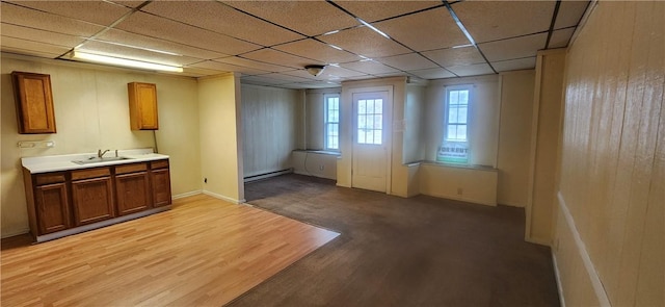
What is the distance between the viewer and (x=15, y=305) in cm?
225

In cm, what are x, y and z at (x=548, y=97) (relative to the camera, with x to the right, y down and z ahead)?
(237, -62, 315)

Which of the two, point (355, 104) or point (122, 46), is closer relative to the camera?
point (122, 46)

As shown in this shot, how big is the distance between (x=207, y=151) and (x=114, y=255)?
102 inches

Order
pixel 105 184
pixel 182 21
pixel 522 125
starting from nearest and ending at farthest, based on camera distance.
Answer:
pixel 182 21 → pixel 105 184 → pixel 522 125

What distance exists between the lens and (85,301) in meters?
2.30

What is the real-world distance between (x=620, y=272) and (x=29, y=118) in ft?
17.6

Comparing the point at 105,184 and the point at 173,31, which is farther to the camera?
the point at 105,184

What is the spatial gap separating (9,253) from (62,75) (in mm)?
2251

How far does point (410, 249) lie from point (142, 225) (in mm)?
3543

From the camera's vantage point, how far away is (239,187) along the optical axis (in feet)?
16.2

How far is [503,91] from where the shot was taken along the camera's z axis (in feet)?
15.3

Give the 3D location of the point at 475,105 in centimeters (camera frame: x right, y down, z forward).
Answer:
(254, -85, 511)

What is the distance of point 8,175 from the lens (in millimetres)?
3539

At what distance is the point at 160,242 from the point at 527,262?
4.01 m

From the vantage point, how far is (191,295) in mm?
2385

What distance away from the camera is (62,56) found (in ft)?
11.7

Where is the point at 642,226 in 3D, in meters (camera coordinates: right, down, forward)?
(0.96, 0.23, 0.89)

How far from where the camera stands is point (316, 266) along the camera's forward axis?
9.27ft

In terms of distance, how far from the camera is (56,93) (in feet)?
12.5

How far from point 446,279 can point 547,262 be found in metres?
1.17

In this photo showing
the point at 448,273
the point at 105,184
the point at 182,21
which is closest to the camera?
the point at 182,21
